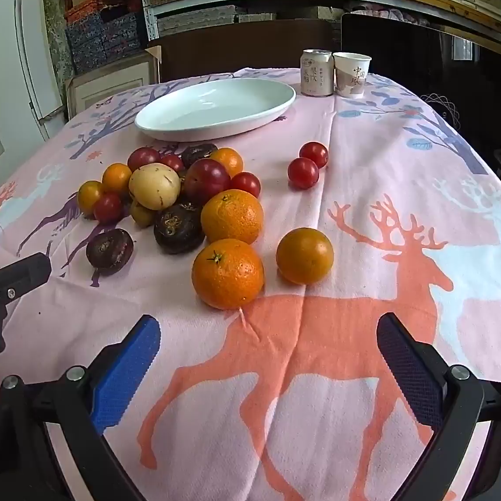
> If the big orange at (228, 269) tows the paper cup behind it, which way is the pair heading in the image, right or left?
Left
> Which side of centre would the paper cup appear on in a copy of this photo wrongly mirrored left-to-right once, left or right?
Left
